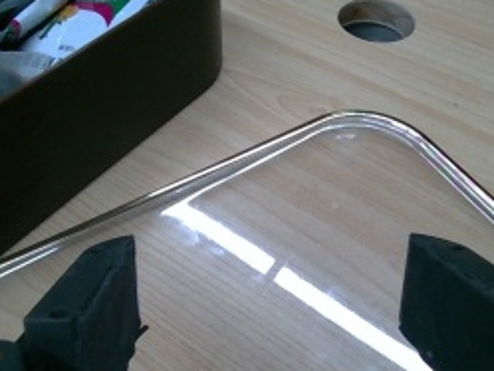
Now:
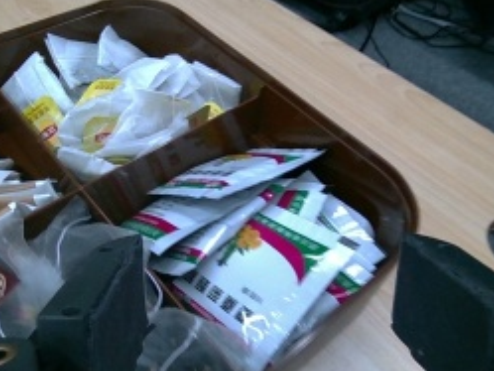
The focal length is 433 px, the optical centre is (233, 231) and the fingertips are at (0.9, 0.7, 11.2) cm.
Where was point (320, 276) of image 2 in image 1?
[127, 14]
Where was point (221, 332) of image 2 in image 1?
[22, 61]
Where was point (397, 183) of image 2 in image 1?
out of view
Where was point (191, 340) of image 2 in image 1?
out of view
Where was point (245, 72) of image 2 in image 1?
out of view
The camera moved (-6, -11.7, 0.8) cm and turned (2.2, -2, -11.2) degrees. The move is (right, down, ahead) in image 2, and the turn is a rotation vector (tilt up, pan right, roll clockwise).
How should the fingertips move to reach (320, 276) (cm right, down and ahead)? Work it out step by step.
Same point in image 1: (127, 14)
Lens distortion: small
Corrected for the turn = (127, 14) rotated by (-2.2, 2, 11.2) degrees = (186, 21)
Shift in y = 21 - 276 = -255 px
Pixels from centre = 21 - 231 = -210 px
Depth = (focal length * move down - pixels from centre * move ahead) / shift = (433 * (-11.7) - (-210) * 0.8) / (-255) = (-5066.1 - (-168)) / (-255) = -4898.1 / (-255) = 19.2 cm
Right of the camera = (x - centre x) * depth / focal length = (320 - 233) * 19.2 / 433 = 3.9 cm
Down from the camera = (y - centre y) * depth / focal length = (276 - 231) * 19.2 / 433 = 2.0 cm
From the fingertips = (right, down, depth) - fingertips = (3.9, 2.0, 19.2) - (0.9, 0.7, 11.2) = (3.0, 1.3, 8.0) cm
Between the fingers? no
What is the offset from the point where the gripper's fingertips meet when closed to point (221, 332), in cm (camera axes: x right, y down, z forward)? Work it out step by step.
Same point in image 1: (22, 61)
Lens distortion: small
Corrected for the turn = (22, 61) rotated by (-2.2, 2, 11.2) degrees = (77, 47)
Shift in y = 47 - 332 = -285 px
Pixels from centre = 47 - 231 = -184 px
Depth = (focal length * move down - pixels from centre * move ahead) / shift = (433 * (-11.7) - (-184) * 0.8) / (-285) = (-5066.1 - (-147.2)) / (-285) = -4918.9 / (-285) = 17.3 cm
Right of the camera = (x - centre x) * depth / focal length = (221 - 233) * 17.3 / 433 = -0.5 cm
Down from the camera = (y - centre y) * depth / focal length = (332 - 231) * 17.3 / 433 = 4.0 cm
From the fingertips = (right, down, depth) - fingertips = (-0.5, 4.0, 17.3) - (0.9, 0.7, 11.2) = (-1.4, 3.3, 6.1) cm
Between the fingers? no
